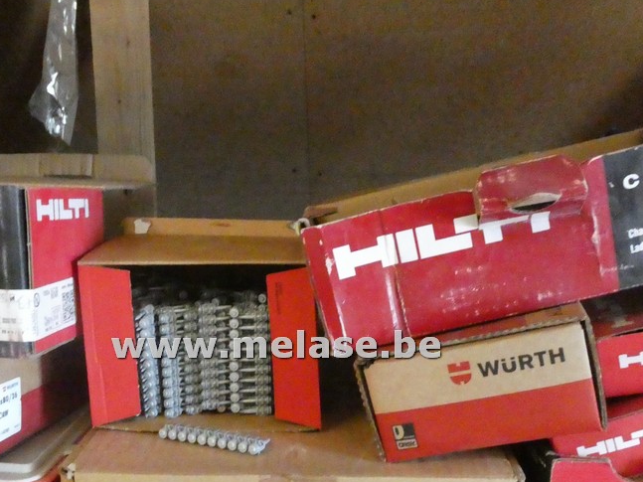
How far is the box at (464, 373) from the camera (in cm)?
53.3
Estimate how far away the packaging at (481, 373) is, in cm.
53.3
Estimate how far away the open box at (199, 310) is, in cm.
58.7
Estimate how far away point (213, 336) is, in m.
0.526
